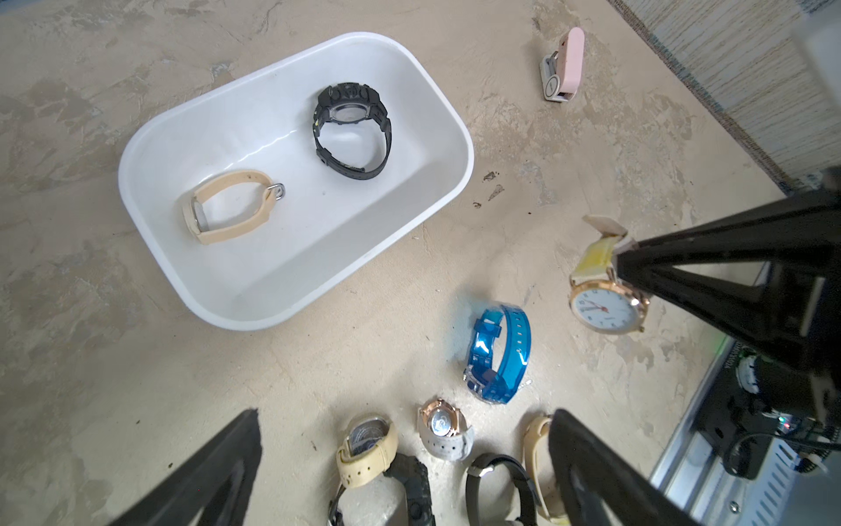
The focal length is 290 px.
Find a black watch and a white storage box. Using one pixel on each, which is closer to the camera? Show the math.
Black watch: at (353, 132), depth ≈ 29.9 cm
White storage box: at (291, 254), depth ≈ 26.1 cm
Comparison: 26.1 < 29.9
Closer to the camera: white storage box
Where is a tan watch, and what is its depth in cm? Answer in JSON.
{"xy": [228, 207], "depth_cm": 25.9}
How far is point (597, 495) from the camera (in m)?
0.074
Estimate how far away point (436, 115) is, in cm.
27.4
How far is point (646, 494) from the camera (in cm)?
6.1
